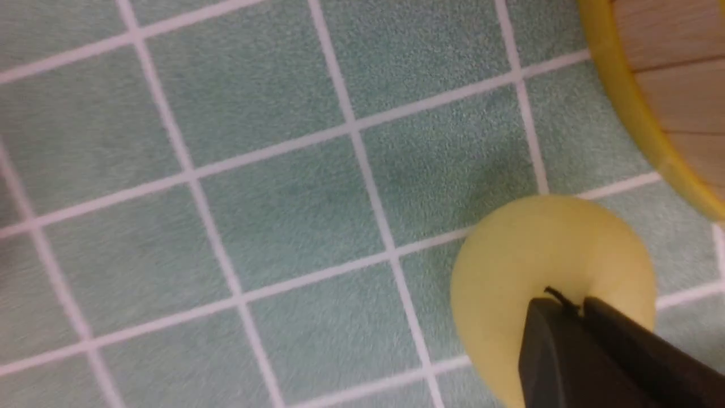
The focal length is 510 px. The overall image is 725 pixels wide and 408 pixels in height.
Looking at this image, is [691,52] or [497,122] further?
[497,122]

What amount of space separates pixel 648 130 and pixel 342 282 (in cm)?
9.5

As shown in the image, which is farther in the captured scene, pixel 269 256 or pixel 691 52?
pixel 269 256

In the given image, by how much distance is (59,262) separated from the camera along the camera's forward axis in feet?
0.504

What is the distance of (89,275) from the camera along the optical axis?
0.507ft

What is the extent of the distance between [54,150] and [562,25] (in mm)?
149

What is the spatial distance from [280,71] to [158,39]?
3.4cm

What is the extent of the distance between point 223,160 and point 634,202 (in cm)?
12.2

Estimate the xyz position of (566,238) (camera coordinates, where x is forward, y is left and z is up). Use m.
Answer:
(0.121, -0.047, -0.007)

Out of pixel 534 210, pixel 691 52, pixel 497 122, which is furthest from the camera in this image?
pixel 497 122

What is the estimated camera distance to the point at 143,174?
0.490ft

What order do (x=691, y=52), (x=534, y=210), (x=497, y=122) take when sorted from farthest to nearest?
(x=497, y=122) > (x=534, y=210) > (x=691, y=52)

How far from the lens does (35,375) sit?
160mm

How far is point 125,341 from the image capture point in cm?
15.9

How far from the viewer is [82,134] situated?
147 millimetres

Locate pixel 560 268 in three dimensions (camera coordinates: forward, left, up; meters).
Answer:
(0.119, -0.045, -0.013)

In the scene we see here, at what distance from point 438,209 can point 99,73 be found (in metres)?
0.104

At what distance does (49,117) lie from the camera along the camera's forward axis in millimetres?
146

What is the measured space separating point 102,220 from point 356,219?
75 mm

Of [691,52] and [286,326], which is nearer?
[691,52]

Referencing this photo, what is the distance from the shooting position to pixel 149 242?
6.03 inches

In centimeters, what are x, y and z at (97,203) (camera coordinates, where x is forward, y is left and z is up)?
(15.1, 7.9, 0.2)

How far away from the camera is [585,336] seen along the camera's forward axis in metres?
0.098
